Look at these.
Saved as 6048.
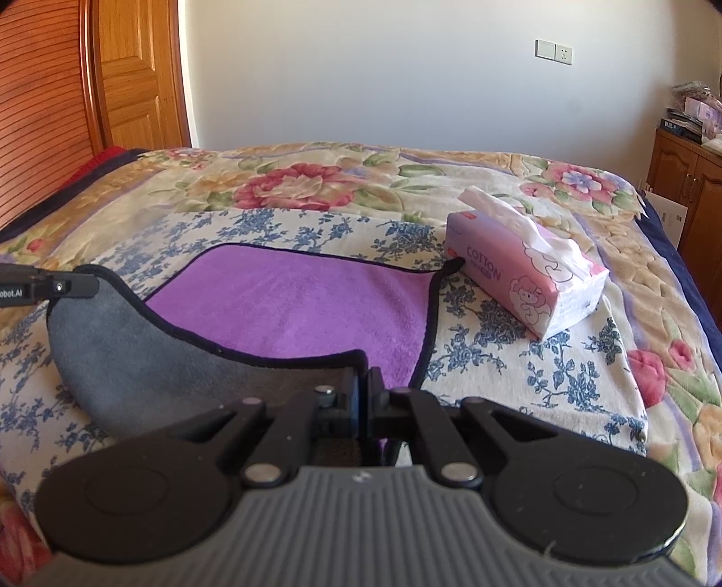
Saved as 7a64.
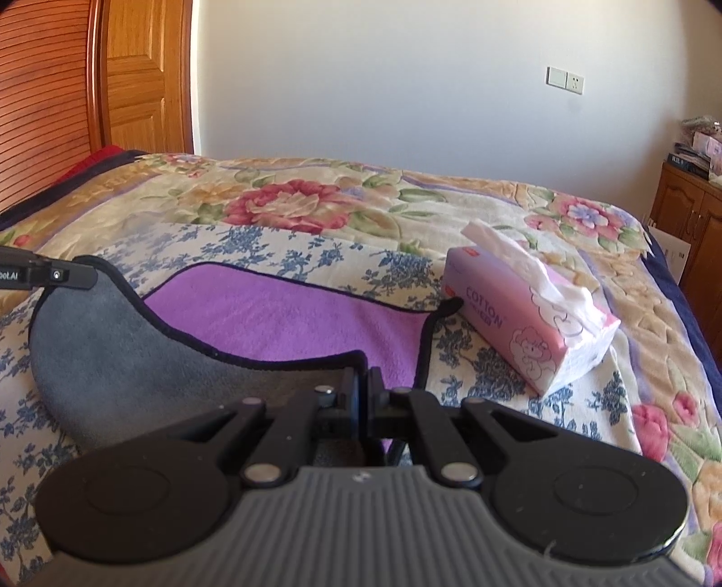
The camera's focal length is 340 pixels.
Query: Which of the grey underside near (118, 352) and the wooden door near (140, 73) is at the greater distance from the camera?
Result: The wooden door.
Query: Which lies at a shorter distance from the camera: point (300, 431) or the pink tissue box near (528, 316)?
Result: Point (300, 431).
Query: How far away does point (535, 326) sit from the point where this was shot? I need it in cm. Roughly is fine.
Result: 23 cm.
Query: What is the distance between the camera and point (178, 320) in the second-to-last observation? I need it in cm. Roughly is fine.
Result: 28 cm.
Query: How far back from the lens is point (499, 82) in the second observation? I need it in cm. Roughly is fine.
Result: 116 cm.
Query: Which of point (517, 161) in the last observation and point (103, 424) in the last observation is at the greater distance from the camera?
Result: Point (517, 161) in the last observation.
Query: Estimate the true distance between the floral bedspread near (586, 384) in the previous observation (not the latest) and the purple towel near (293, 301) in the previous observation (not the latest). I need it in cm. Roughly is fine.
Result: 27 cm.
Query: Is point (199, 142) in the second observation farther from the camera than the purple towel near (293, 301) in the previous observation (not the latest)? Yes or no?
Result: Yes.
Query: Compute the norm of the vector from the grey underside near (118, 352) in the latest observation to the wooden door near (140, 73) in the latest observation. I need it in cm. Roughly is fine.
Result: 183 cm.
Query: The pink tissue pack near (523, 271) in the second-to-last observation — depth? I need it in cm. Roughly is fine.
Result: 26 cm.
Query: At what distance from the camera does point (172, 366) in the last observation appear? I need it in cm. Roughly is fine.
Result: 18 cm.
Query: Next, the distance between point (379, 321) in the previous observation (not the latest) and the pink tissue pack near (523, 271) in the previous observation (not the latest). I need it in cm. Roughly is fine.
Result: 13 cm.
